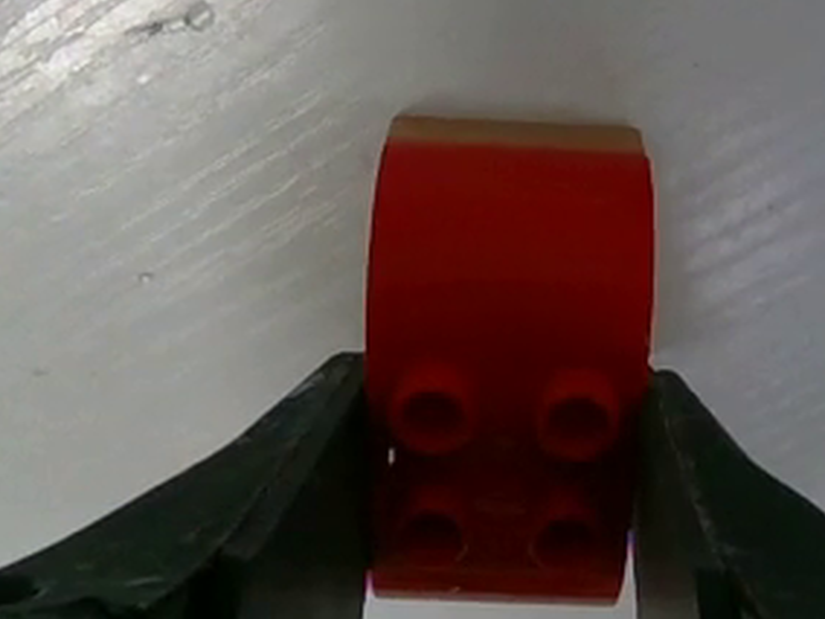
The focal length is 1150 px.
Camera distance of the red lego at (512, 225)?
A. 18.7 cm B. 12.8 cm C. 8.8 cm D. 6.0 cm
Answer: B
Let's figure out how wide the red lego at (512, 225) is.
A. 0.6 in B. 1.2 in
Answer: B
